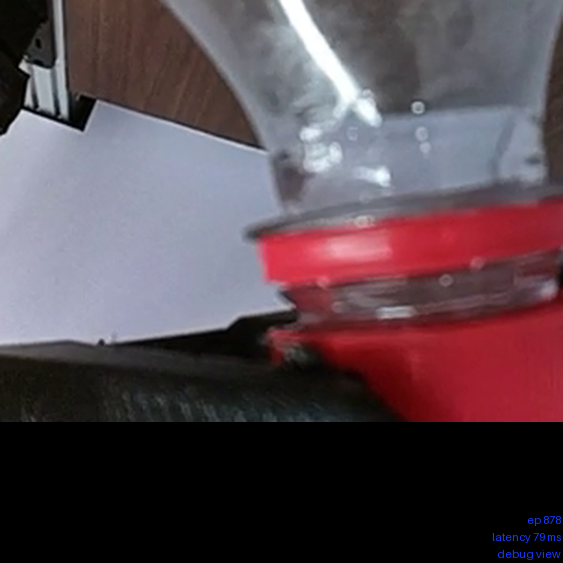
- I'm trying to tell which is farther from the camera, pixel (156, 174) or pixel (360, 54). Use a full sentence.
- Between pixel (156, 174) and pixel (360, 54), the more distant from the lens is pixel (156, 174).
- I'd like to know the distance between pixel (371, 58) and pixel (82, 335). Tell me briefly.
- Going straight from pixel (371, 58) to pixel (82, 335) covers 660 millimeters.
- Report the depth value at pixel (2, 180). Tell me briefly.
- The photo places pixel (2, 180) at a depth of 686 millimeters.
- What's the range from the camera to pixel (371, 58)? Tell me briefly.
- The scene depth at pixel (371, 58) is 50 millimeters.
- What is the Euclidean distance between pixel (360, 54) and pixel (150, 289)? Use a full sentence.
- The direct distance between pixel (360, 54) and pixel (150, 289) works out to 663 millimeters.
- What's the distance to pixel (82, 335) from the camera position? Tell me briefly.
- In camera coordinates, pixel (82, 335) has a depth of 652 millimeters.
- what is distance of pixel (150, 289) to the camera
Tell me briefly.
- Pixel (150, 289) appears at a camera distance of 688 millimeters.
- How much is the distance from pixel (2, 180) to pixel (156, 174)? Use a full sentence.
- The segment joining pixel (2, 180) and pixel (156, 174) has a length of 186 millimeters.
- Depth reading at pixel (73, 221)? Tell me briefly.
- The z-distance from the camera to pixel (73, 221) is 692 millimeters.
